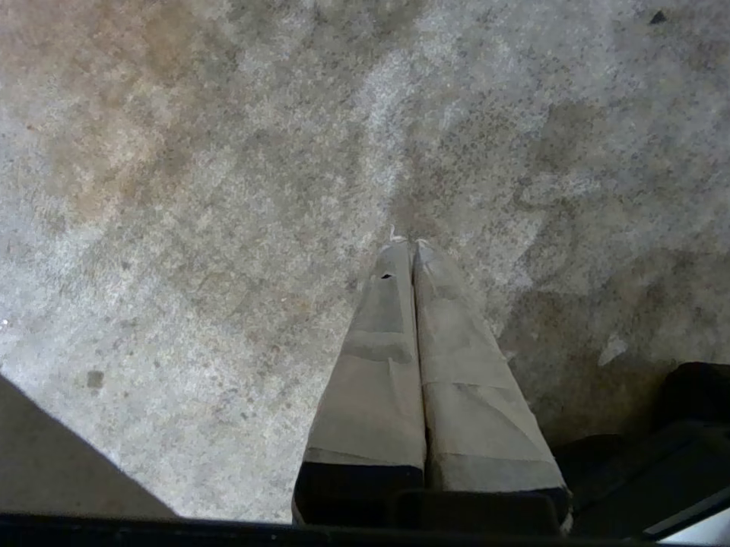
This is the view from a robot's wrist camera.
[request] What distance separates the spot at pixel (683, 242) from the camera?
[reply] Roughly 49.5cm.
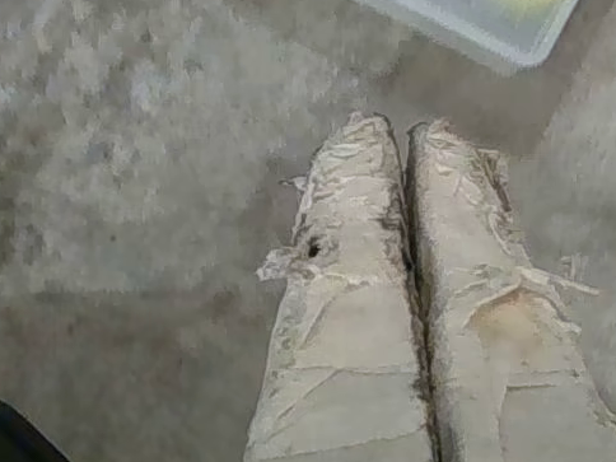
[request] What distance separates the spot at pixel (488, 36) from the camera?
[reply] Roughly 54.0cm.
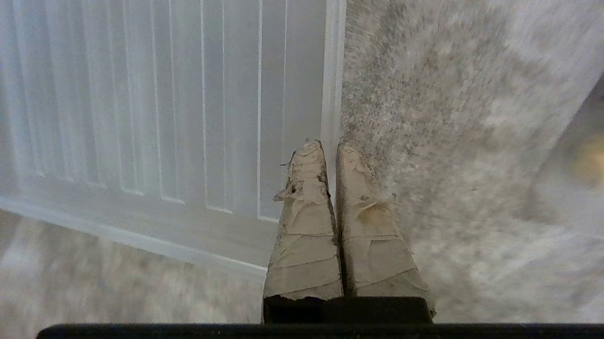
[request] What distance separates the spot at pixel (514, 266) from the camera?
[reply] Roughly 39.8cm.
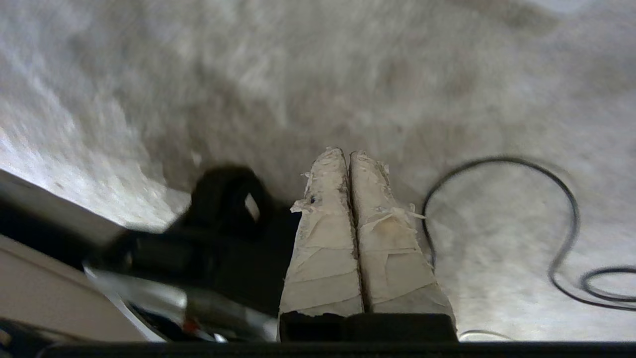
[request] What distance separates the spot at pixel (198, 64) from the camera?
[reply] Roughly 44.6cm.
